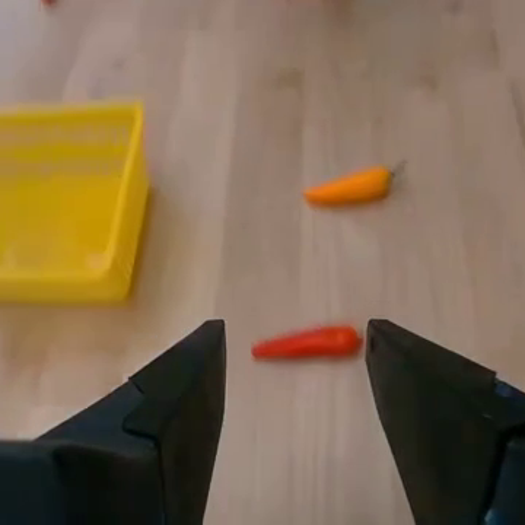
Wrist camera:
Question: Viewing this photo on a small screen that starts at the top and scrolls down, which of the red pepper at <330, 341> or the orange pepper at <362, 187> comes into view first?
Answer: the orange pepper

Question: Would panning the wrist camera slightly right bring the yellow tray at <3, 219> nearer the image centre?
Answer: no

